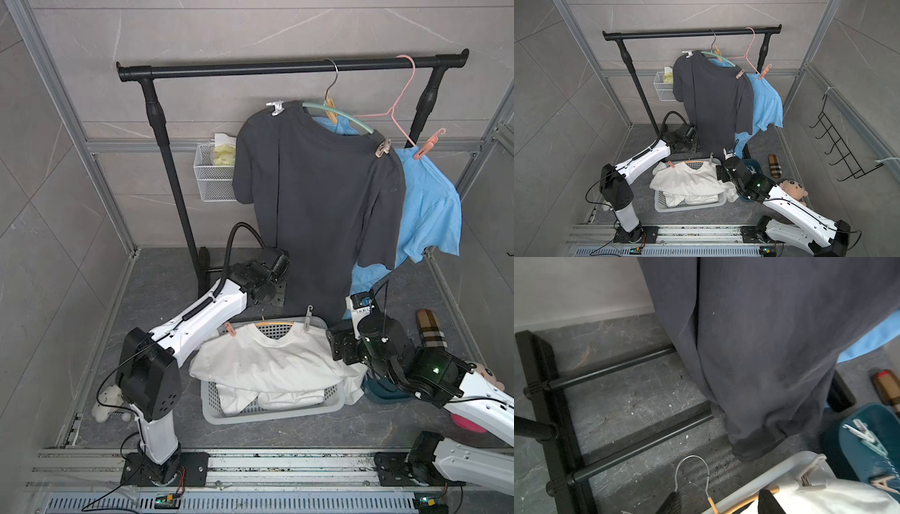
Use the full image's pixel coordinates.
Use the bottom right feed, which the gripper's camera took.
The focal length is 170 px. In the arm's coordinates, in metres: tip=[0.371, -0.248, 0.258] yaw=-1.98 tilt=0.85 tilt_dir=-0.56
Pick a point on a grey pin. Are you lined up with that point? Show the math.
Grey pin: pixel (811, 471)
Spot straight below the gripper: (697, 484)
Offset right in the picture ~ 0.140 m
Offset up in the picture ~ 0.018 m
Picture right, in the arm's axes = (cos(yaw), sin(yaw)) = (cos(-1.98), sin(-1.98)) = (-0.398, -0.917)
Picture up, in the arm's axes = (-sin(yaw), cos(yaw)) = (0.917, -0.398)
Move = offset right * picture right + offset up * picture up = 0.140 * (-0.398, -0.917) + 0.018 * (0.917, -0.398) = (-0.039, -0.136) m
Target = tip + move = (0.371, -0.248) + (-0.039, -0.136) = (0.332, -0.384) m
Distance to move = sqrt((-0.039)**2 + (-0.136)**2) = 0.141 m
Lined up (within 0.02 m)? 0.141 >= 0.02, so no
